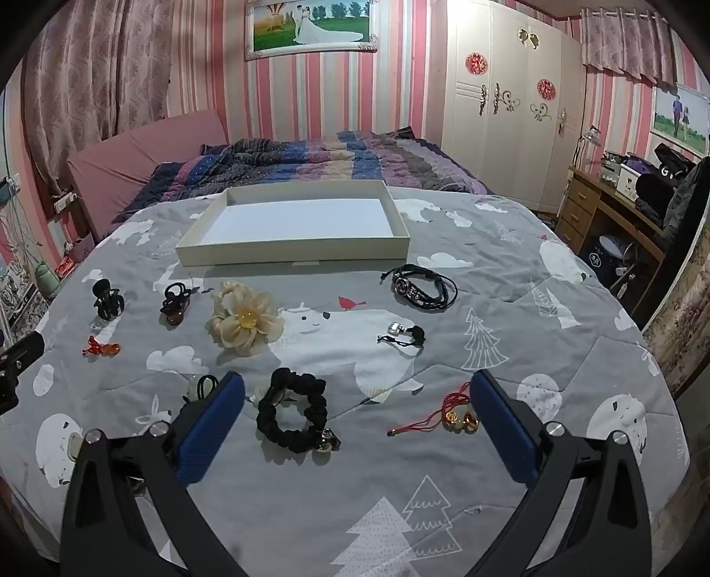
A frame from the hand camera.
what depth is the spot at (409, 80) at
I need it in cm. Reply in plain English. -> Seen from the camera, the spot at (409, 80) lies at a depth of 214.3 cm.
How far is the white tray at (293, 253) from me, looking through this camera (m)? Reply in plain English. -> Along the camera's viewing axis, the white tray at (293, 253) is 0.349 m out.
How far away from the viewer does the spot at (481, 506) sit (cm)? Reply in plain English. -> From the viewpoint of this photo, the spot at (481, 506) is 13.6 cm away.
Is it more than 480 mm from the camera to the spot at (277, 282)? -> Nope.
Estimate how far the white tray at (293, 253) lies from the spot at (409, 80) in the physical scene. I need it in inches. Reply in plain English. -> Measured point to point, the spot at (409, 80) and the white tray at (293, 253) are 112.2 in apart.
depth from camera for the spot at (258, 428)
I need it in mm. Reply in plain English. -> The spot at (258, 428) sits 184 mm from the camera.
